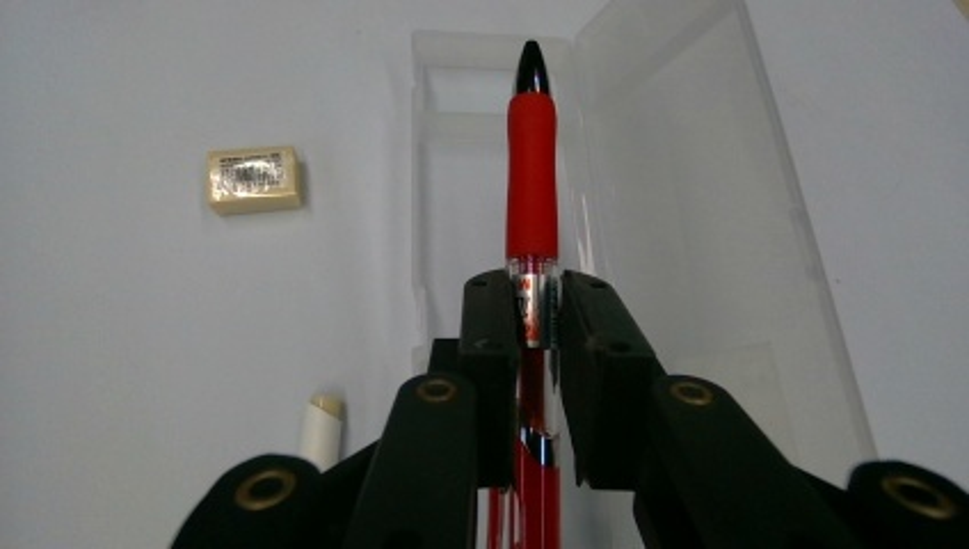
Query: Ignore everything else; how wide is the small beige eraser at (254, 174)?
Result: 3.3 cm
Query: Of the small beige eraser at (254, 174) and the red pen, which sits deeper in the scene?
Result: The small beige eraser
